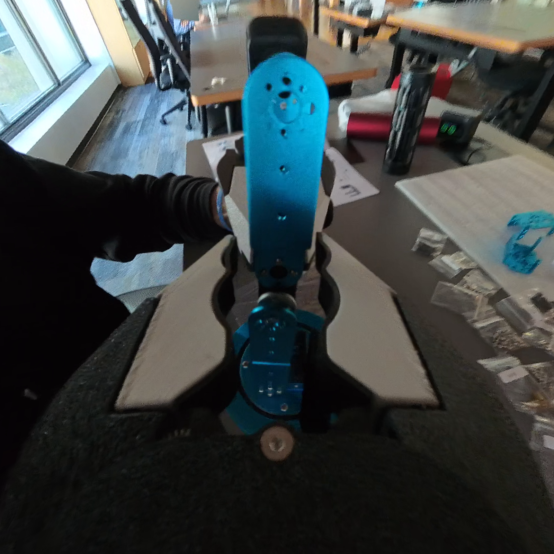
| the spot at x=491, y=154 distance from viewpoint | 587 millimeters. |
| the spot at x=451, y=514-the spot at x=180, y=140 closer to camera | The spot at x=451, y=514. |
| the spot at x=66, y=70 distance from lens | 3241 millimeters. |
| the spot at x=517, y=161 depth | 551 millimeters. |
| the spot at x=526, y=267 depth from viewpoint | 378 millimeters. |
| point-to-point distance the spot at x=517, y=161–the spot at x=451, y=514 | 740 millimeters. |
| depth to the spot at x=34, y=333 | 309 millimeters. |
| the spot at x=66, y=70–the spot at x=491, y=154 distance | 4551 millimeters. |
